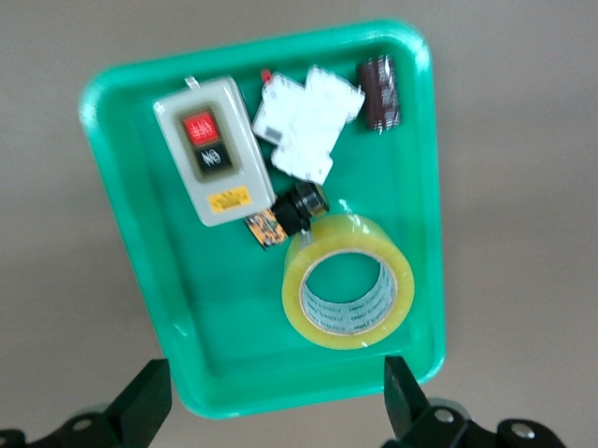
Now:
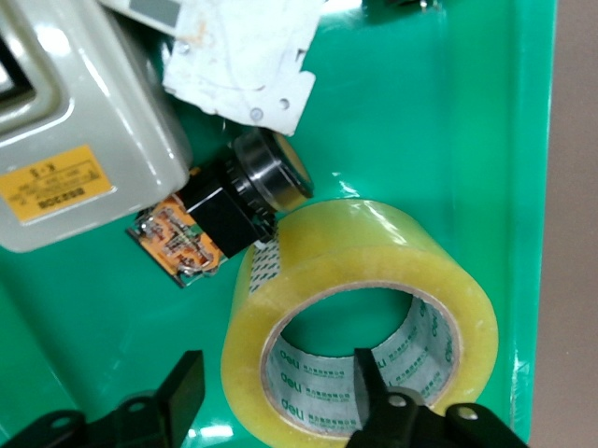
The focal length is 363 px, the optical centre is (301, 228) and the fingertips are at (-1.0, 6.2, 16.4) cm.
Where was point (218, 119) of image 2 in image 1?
[292, 176]
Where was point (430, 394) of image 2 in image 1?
[382, 313]
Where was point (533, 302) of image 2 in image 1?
[437, 270]
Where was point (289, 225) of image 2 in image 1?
[317, 224]
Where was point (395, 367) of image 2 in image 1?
[368, 306]
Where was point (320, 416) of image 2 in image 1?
[326, 324]
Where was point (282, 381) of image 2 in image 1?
[308, 305]
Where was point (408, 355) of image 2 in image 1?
[375, 299]
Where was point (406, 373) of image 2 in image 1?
[373, 308]
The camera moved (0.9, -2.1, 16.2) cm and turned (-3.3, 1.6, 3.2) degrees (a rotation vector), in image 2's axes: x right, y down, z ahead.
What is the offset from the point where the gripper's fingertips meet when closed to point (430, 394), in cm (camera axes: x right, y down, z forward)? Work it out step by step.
Same point in image 1: (382, 313)
Lens distortion: small
With the camera's turn undone = (382, 313) rotated by (3.3, -1.6, -3.2) degrees = (375, 287)
Shift in y = 287 - 394 = -107 px
Pixels from centre = 287 - 228 = 59 px
Depth = (focal length * move down - pixels from centre * move ahead) / shift = (363 * (-2.1) - 59 * 16.2) / (-107) = (-762.3 - 955.8) / (-107) = -1718.1 / (-107) = 16.1 cm
Right of the camera = (x - centre x) * depth / focal length = (430 - 301) * 16.1 / 363 = 5.7 cm
Down from the camera = (y - centre y) * depth / focal length = (394 - 228) * 16.1 / 363 = 7.4 cm
Offset = (right, down, depth) - fingertips = (5.7, 7.4, 16.1) - (-1.0, 6.2, 16.4) = (6.7, 1.2, -0.3) cm
Between the fingers? no
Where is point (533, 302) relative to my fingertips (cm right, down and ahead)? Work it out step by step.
Same point in image 1: (437, 270)
Lens distortion: small
With the camera's turn undone = (437, 270) rotated by (3.3, -1.6, -3.2) degrees = (427, 241)
Shift in x = 427 - 533 = -106 px
Pixels from centre = 427 - 301 = 126 px
Depth = (focal length * move right - pixels from centre * move ahead) / shift = (363 * 0.9 - 126 * 16.2) / (-106) = (326.7 - 2041.2) / (-106) = -1714.5 / (-106) = 16.2 cm
Right of the camera ≈ 10.5 cm
Down from the camera ≈ 3.4 cm
Offset = (right, down, depth) - fingertips = (10.5, 3.4, 16.2) - (-1.0, 6.2, 16.4) = (11.5, -2.8, -0.2) cm
Between the fingers? no
